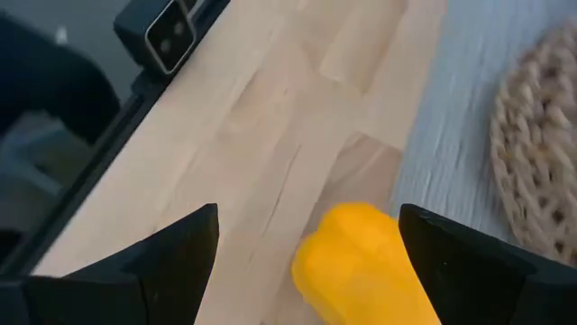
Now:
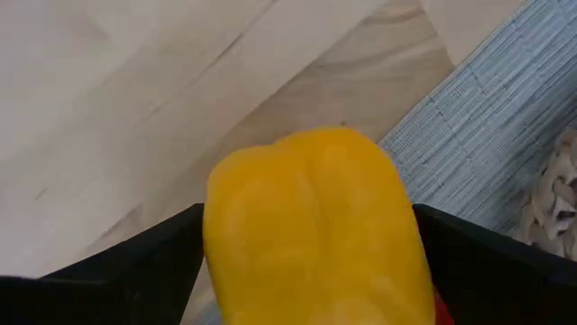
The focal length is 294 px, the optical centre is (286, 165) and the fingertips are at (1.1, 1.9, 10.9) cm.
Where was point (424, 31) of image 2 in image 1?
[373, 143]
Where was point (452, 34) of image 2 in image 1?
[389, 138]
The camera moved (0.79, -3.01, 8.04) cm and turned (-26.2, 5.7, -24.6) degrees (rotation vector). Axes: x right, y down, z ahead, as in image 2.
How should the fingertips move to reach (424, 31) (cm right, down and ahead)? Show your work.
Same point in image 1: (373, 143)
Lens distortion: small
Corrected for the turn = (373, 143) rotated by (26.2, -5.7, 24.6) degrees = (383, 38)
Disparity in x = 383 - 424 = -41 px
Pixels from centre = 383 - 286 = 97 px
Depth = (focal length · move right - pixels from centre · move ahead) / disparity = (294 · 0.79 - 97 · 8.04) / (-41) = (232.26 - 779.88) / (-41) = -547.62 / (-41) = 13.4 cm
Right of the camera = (x - centre x) · depth / focal length = (424 - 286) · 13.4 / 294 = 6.3 cm
Down from the camera = (y - centre y) · depth / focal length = (31 - 165) · 13.4 / 294 = -6.1 cm
Offset = (right, down, depth) - fingertips = (6.3, -6.1, 13.4) - (1.1, 1.9, 10.9) = (5.2, -8.0, 2.5) cm
Between the fingers? no
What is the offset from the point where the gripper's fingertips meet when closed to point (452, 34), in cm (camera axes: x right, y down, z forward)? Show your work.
Same point in image 1: (389, 138)
Lens distortion: small
Corrected for the turn = (389, 138) rotated by (26.2, -5.7, 24.6) degrees = (400, 41)
Disparity in x = 400 - 452 = -52 px
Pixels from centre = 400 - 286 = 114 px
Depth = (focal length · move right - pixels from centre · move ahead) / disparity = (294 · 0.79 - 114 · 8.04) / (-52) = (232.26 - 916.56) / (-52) = -684.3 / (-52) = 13.2 cm
Right of the camera = (x - centre x) · depth / focal length = (452 - 286) · 13.2 / 294 = 7.5 cm
Down from the camera = (y - centre y) · depth / focal length = (34 - 165) · 13.2 / 294 = -5.9 cm
Offset = (right, down, depth) - fingertips = (7.5, -5.9, 13.2) - (1.1, 1.9, 10.9) = (6.4, -7.8, 2.3) cm
Between the fingers? no
